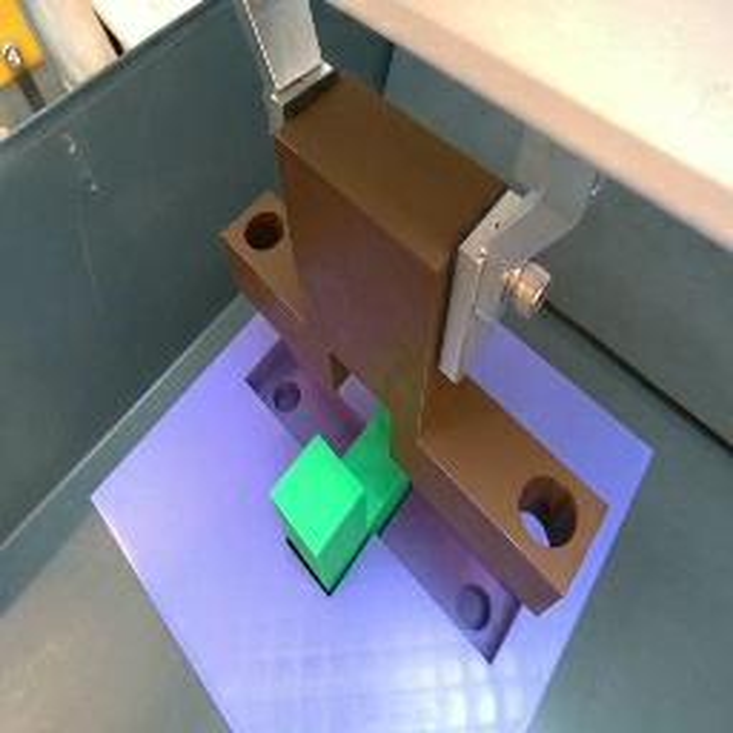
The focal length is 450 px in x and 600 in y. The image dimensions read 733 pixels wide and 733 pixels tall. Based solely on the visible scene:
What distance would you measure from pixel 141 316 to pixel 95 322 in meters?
0.031

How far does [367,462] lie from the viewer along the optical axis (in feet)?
0.806

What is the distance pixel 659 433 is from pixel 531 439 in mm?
215

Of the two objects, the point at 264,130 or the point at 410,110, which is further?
the point at 410,110

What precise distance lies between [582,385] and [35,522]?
0.394 m

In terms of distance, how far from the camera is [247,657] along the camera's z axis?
0.713 ft

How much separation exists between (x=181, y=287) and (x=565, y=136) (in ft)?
1.032

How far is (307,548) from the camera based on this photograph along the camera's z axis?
0.619ft

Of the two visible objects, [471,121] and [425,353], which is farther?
[471,121]

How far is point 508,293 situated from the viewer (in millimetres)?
110

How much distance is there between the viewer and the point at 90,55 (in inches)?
11.79

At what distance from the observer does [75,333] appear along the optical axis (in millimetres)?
288

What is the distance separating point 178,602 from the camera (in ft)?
0.747

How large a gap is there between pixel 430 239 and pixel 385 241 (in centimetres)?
1.2

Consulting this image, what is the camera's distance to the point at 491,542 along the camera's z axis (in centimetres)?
16.1

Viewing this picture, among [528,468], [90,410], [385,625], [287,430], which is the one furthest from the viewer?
[90,410]

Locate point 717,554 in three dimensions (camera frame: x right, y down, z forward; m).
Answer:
(0.229, 0.090, 0.283)

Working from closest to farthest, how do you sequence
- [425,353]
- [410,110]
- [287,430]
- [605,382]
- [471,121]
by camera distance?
[425,353] < [287,430] < [605,382] < [471,121] < [410,110]

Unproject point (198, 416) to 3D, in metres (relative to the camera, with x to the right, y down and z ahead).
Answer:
(-0.097, 0.023, 0.270)

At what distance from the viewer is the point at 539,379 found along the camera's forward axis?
274mm

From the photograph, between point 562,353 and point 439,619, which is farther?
point 562,353

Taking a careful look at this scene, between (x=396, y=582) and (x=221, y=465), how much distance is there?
110mm

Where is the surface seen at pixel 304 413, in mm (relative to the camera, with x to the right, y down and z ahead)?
(-35, 23, 294)
